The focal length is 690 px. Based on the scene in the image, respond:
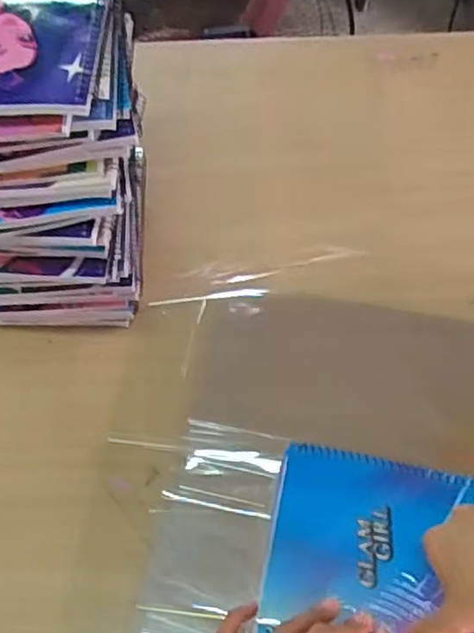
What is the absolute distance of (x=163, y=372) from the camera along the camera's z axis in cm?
66.2

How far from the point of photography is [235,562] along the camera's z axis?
563mm

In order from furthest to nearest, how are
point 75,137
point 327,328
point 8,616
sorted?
1. point 327,328
2. point 8,616
3. point 75,137

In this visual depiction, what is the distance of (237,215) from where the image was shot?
2.615 ft

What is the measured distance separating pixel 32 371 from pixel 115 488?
14.9cm

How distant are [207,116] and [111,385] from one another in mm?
402

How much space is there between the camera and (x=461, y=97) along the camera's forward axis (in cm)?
89.9

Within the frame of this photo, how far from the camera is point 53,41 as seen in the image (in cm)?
48.0

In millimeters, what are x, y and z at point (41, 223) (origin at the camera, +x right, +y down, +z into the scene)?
(-150, -70, 527)

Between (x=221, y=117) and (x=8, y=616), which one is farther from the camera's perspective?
(x=221, y=117)

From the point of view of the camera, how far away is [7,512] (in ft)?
1.90

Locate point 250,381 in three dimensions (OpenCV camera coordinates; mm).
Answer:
(13, 66, 684)

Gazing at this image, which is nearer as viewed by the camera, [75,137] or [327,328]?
[75,137]

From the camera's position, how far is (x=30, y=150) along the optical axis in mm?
484

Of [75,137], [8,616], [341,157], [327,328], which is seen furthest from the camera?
[341,157]

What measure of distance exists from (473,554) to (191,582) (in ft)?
0.76

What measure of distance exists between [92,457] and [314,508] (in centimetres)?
20.6

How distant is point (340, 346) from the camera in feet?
2.35

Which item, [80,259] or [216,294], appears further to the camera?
[216,294]

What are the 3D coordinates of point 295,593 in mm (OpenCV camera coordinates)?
(44, 206, 495)

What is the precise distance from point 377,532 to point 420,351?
0.25m

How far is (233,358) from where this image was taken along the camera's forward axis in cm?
68.9

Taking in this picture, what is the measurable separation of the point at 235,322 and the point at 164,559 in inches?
9.93
